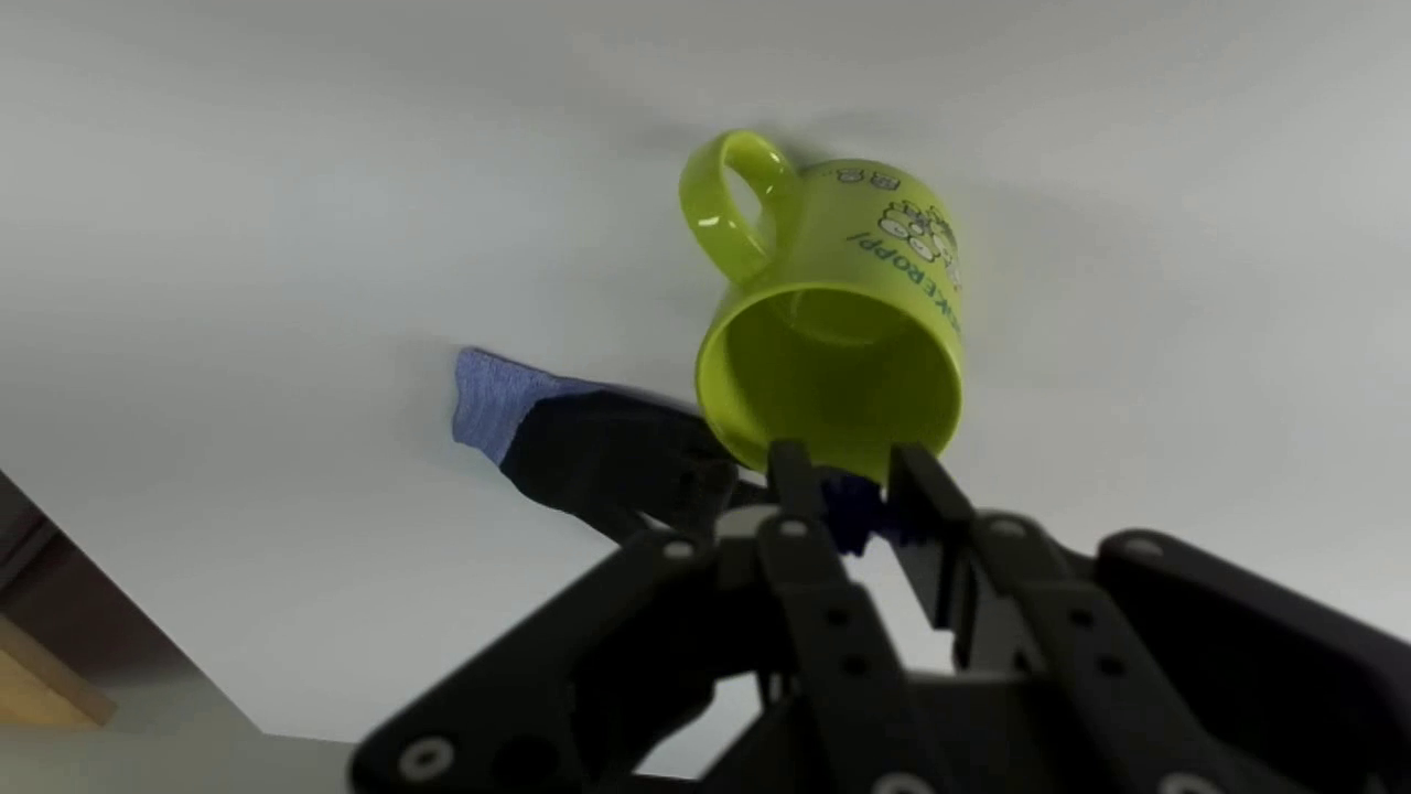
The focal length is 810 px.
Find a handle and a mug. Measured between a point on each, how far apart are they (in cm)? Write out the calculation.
Handle: at (736, 244), depth ≈ 25.4 cm
Mug: at (830, 362), depth ≈ 34.1 cm
Gap in the image plane ≈ 5.4 cm
Depth gap = 34.1 - 25.4 = 8.7 cm
Straight-line distance = √(gap in the image plane² + depth gap²) = √(5.4² + 8.7²) = 10.2 cm
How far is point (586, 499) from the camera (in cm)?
44.7
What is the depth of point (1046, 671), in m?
0.090
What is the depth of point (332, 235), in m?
0.390
